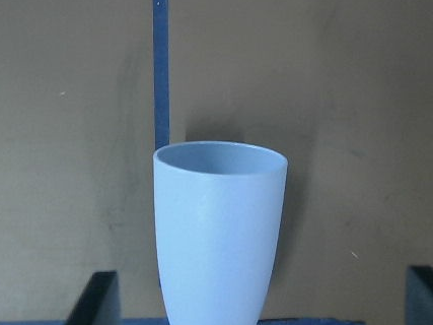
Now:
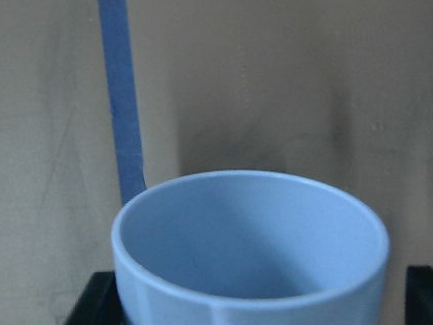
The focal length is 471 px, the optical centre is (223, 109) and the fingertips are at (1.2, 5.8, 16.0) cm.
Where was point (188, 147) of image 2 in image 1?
[194, 128]
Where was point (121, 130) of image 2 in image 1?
[159, 115]
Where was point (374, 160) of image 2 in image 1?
[296, 141]
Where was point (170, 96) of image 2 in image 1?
[187, 98]
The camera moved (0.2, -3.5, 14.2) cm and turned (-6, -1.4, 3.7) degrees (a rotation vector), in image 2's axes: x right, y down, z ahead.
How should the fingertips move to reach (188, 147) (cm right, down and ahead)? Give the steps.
Same point in image 1: (194, 128)
Lens distortion: small
Without the rotation = (194, 128) rotated by (6, 1.4, -3.7) degrees = (205, 80)
Parallax in y = 80 - 147 = -67 px
Pixels from centre = 80 - 109 = -29 px
Depth = (focal length * move down - pixels from centre * move ahead) / parallax = (471 * (-3.5) - (-29) * 14.2) / (-67) = (-1648.5 - (-411.8)) / (-67) = -1236.7 / (-67) = 18.5 cm
Right of the camera = (x - centre x) * depth / focal length = (188 - 223) * 18.5 / 471 = -1.4 cm
Down from the camera = (y - centre y) * depth / focal length = (147 - 109) * 18.5 / 471 = 1.5 cm
From the fingertips = (right, down, depth) - fingertips = (-1.4, 1.5, 18.5) - (1.2, 5.8, 16.0) = (-2.6, -4.3, 2.5) cm
Between the fingers? no
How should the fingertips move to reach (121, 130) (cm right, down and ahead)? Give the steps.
Same point in image 1: (159, 115)
Lens distortion: small
Without the rotation = (159, 115) rotated by (6, 1.4, -3.7) degrees = (169, 69)
Parallax in y = 69 - 130 = -61 px
Pixels from centre = 69 - 109 = -40 px
Depth = (focal length * move down - pixels from centre * move ahead) / parallax = (471 * (-3.5) - (-40) * 14.2) / (-61) = (-1648.5 - (-568)) / (-61) = -1080.5 / (-61) = 17.7 cm
Right of the camera = (x - centre x) * depth / focal length = (121 - 223) * 17.7 / 471 = -3.8 cm
Down from the camera = (y - centre y) * depth / focal length = (130 - 109) * 17.7 / 471 = 0.8 cm
From the fingertips = (right, down, depth) - fingertips = (-3.8, 0.8, 17.7) - (1.2, 5.8, 16.0) = (-5.0, -5.0, 1.7) cm
Between the fingers? no
